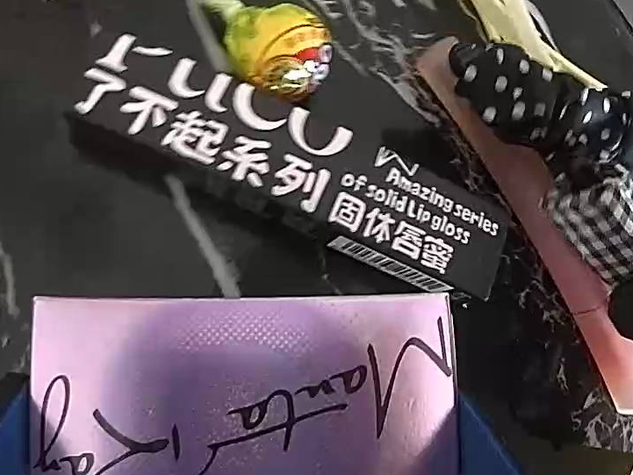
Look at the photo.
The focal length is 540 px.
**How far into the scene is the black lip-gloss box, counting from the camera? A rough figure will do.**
125 millimeters

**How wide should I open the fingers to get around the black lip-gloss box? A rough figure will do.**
27 millimeters

